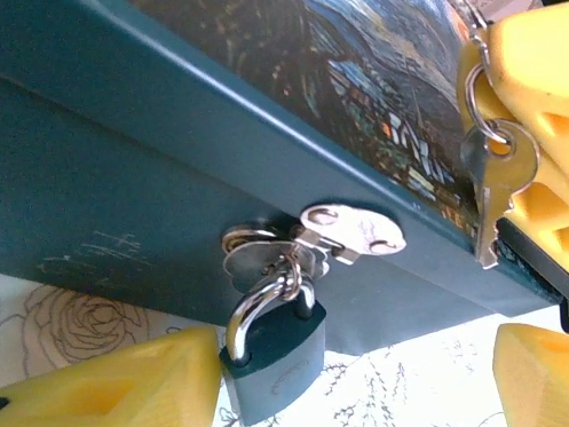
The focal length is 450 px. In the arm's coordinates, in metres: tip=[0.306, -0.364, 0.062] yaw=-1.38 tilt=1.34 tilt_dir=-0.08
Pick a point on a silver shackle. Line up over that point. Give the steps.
Silver shackle: pixel (253, 307)
Spot straight below the gripper: (316, 360)
Gap right in the image: about -0.022 m
Gap up in the image: about 0.003 m
Image right, in the arm's axes = (cos(yaw), sin(yaw)) = (cos(-1.38), sin(-1.38)) = (0.190, -0.982)
Image up, in the arm's axes = (-sin(yaw), cos(yaw)) = (0.982, 0.190)
Move = gap right * image right + gap up * image up = -0.022 * (0.190, -0.982) + 0.003 * (0.982, 0.190) = (-0.001, 0.022) m
Target = tip + move = (0.306, -0.364) + (-0.001, 0.022) = (0.305, -0.342) m
Length of the move = sqrt((-0.001)^2 + 0.022^2) = 0.022 m
Lined up before the move (within 0.02 m)? 0.022 >= 0.02, so no
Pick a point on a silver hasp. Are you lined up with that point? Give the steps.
Silver hasp: pixel (352, 228)
Spot straight below the gripper: (316, 360)
Gap right in the image: about -0.023 m (measured parallel to the ground, though from here the point appears right of the landing spot)
Gap up in the image: about 0.008 m
Image right, in the arm's axes = (cos(yaw), sin(yaw)) = (cos(-1.38), sin(-1.38)) = (0.190, -0.982)
Image up, in the arm's axes = (-sin(yaw), cos(yaw)) = (0.982, 0.190)
Move = gap right * image right + gap up * image up = -0.023 * (0.190, -0.982) + 0.008 * (0.982, 0.190) = (0.003, 0.024) m
Target = tip + move = (0.306, -0.364) + (0.003, 0.024) = (0.309, -0.340) m
Length of the move = sqrt(0.003^2 + 0.024^2) = 0.024 m
Lined up (within 0.02 m)? 0.024 >= 0.02, so no
